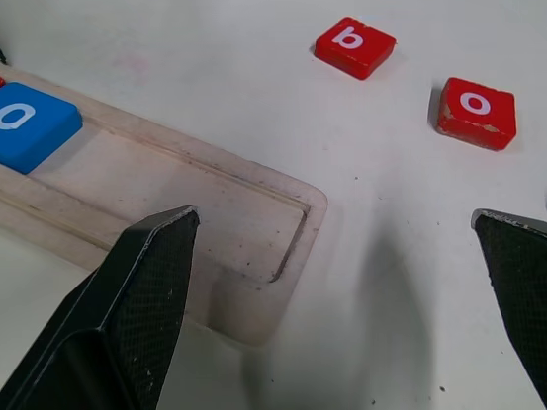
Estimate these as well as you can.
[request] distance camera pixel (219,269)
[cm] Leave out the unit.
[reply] 11.9
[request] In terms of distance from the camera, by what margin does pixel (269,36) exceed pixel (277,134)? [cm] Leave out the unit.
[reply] 4.0
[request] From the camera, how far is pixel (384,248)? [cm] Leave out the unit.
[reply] 13.2
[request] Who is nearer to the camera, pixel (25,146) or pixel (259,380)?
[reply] pixel (259,380)
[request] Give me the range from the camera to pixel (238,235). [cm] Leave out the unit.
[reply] 12.7
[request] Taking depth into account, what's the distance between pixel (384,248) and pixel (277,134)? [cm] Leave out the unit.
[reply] 6.2
